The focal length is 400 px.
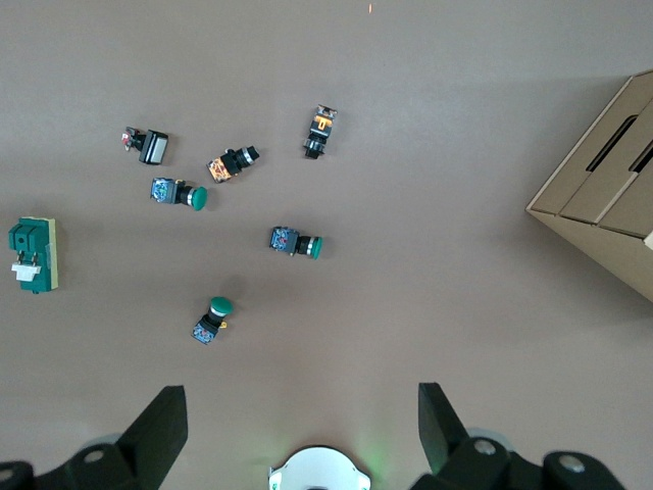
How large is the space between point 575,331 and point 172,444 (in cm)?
71.8

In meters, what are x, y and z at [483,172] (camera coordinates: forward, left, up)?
(0.616, -0.241, 0.117)

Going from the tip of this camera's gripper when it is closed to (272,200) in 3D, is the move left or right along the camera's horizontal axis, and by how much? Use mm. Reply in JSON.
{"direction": "left", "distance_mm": 79}

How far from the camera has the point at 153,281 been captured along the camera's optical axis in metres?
0.670

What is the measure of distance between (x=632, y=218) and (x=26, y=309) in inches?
35.67

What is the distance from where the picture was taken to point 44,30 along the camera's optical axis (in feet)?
1.933

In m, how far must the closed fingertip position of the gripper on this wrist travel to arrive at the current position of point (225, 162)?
0.493

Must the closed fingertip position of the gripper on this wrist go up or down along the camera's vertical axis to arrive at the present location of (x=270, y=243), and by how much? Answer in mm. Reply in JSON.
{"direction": "up", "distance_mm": 65}

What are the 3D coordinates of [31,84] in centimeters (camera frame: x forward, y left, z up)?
(60.6, 46.1, 25.1)

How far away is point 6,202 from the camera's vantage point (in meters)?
0.646

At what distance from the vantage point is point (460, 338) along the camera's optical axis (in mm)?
677

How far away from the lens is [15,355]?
0.707 metres

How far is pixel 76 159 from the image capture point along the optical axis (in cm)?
62.9

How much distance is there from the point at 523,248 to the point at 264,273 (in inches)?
16.82

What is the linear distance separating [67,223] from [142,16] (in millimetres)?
348

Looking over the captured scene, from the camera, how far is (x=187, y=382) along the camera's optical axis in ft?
2.330

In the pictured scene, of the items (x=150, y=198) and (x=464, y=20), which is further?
(x=150, y=198)

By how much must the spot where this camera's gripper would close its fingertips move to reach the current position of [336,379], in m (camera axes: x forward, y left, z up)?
(0.536, -0.024, -0.176)

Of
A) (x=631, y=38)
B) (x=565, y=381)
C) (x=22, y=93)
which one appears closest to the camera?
(x=631, y=38)

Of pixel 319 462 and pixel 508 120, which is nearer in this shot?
pixel 508 120

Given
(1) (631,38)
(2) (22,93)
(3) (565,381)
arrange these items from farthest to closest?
1. (3) (565,381)
2. (2) (22,93)
3. (1) (631,38)

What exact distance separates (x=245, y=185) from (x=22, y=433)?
2.117 ft

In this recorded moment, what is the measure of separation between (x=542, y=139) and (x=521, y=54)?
129mm

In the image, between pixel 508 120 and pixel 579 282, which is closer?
pixel 508 120

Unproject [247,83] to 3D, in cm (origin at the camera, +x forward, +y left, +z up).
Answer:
(59.7, 12.4, 24.8)

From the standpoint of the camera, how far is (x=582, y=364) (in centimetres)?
68.1

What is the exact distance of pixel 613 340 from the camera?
67.0cm
